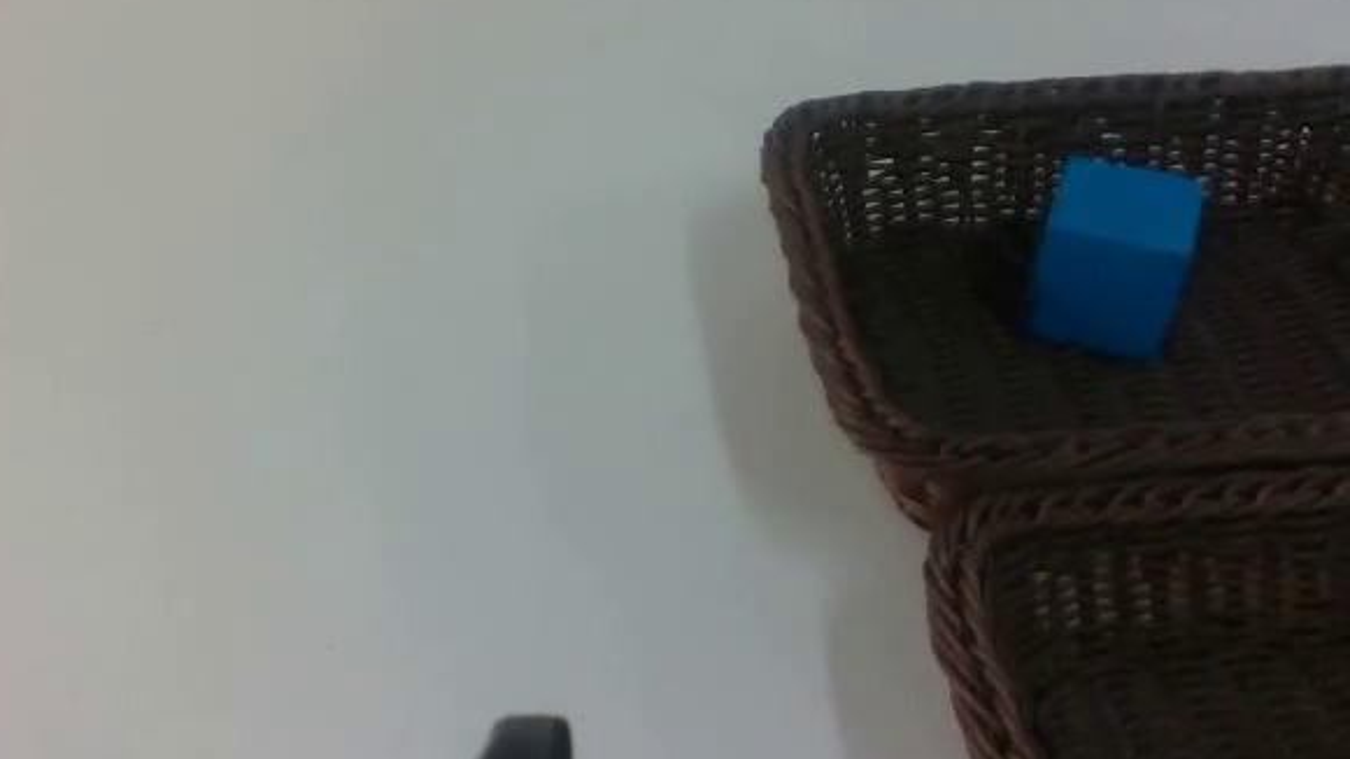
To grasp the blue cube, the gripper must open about 5.0 cm.
